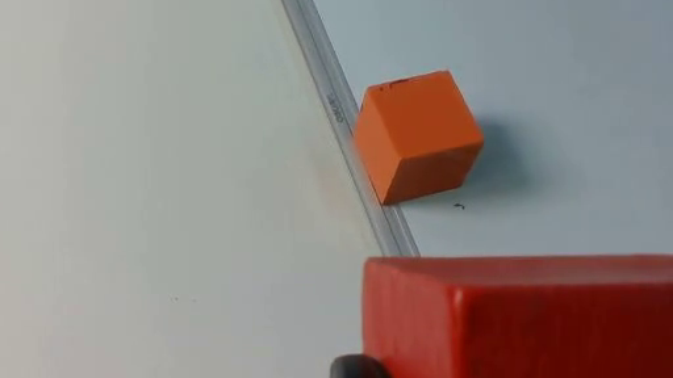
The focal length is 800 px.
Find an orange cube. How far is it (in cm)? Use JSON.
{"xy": [417, 131], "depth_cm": 42.3}
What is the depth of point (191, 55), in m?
0.513
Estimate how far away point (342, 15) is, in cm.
53.3
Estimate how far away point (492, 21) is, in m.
0.537
